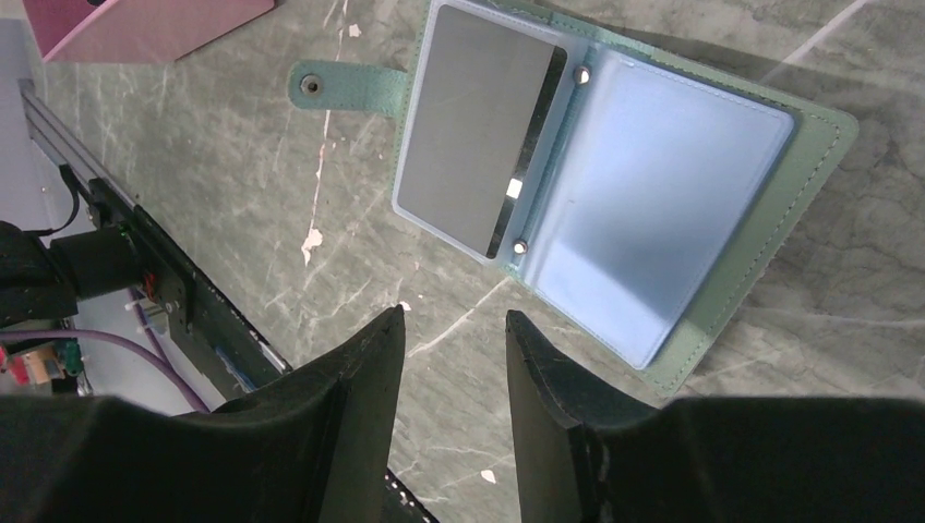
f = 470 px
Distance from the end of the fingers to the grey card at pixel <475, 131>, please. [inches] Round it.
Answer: 3 inches
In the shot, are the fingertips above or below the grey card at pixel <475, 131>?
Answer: below
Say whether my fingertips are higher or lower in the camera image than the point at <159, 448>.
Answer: higher
